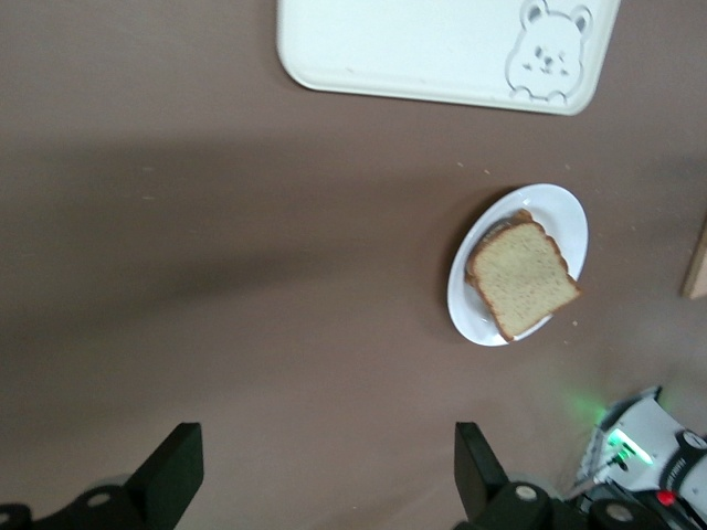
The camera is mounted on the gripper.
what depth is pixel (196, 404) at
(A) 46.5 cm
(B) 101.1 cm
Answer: (A)
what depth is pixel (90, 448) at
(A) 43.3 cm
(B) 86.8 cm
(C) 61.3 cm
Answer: (A)
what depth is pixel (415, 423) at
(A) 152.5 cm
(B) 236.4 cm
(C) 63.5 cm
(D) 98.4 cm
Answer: (C)
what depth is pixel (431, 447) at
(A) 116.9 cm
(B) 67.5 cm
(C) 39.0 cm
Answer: (B)
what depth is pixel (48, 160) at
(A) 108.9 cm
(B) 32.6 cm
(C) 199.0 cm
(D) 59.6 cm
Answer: (B)
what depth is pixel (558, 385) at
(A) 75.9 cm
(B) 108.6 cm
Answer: (A)
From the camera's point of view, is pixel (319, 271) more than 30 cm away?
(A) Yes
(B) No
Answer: (A)
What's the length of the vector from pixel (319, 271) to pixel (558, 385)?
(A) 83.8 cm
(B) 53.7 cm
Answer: (B)
